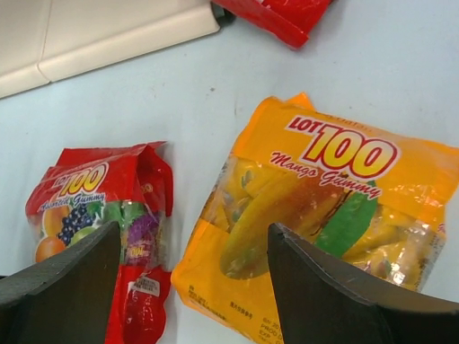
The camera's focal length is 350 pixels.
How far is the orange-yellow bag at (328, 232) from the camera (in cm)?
20.8
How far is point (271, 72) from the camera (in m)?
0.31
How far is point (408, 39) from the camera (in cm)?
26.9
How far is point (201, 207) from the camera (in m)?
0.31
